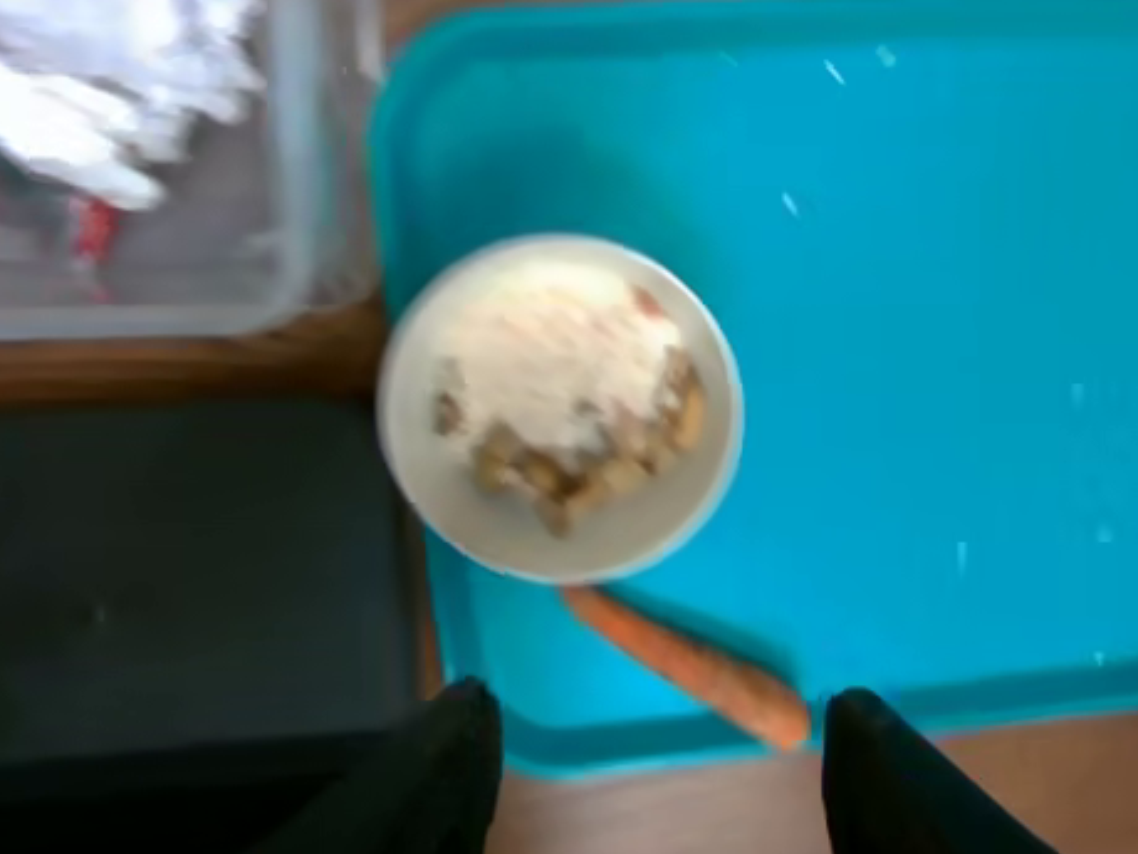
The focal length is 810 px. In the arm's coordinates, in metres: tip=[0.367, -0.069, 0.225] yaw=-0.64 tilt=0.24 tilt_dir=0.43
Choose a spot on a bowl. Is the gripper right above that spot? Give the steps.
Bowl: pixel (560, 409)
Going straight down, the gripper lands at: (598, 391)
Error right in the image ≈ -0.015 m
Error up in the image ≈ -0.006 m
Image right, in the arm's axes = (cos(yaw), sin(yaw)) = (cos(-0.64), sin(-0.64)) = (0.802, -0.597)
Image up, in the arm's axes = (-sin(yaw), cos(yaw)) = (0.597, 0.802)
Move = error right × image right + error up × image up = -0.015 × (0.802, -0.597) + (-0.006) × (0.597, 0.802) = (-0.016, 0.004) m
New position = tip + move = (0.367, -0.069) + (-0.016, 0.004) = (0.351, -0.065) m
Distance to move = √((-0.016)² + 0.004²) = 0.016 m
Lined up (within 0.02 m)? 0.016 < 0.02, so yes
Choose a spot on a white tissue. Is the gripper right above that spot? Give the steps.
White tissue: pixel (124, 80)
Going straight down, the gripper lands at: (598, 391)
Error right in the image ≈ -0.142 m
Error up in the image ≈ 0.100 m
Image right, in the arm's axes = (cos(yaw), sin(yaw)) = (cos(-0.64), sin(-0.64)) = (0.802, -0.597)
Image up, in the arm's axes = (-sin(yaw), cos(yaw)) = (0.597, 0.802)
Move = error right × image right + error up × image up = -0.142 × (0.802, -0.597) + 0.100 × (0.597, 0.802) = (-0.054, 0.165) m
New position = tip + move = (0.367, -0.069) + (-0.054, 0.165) = (0.313, 0.096) m
Distance to move = √((-0.054)² + 0.165²) = 0.174 m
Lined up (within 0.02 m)? 0.174 ≥ 0.02, so no
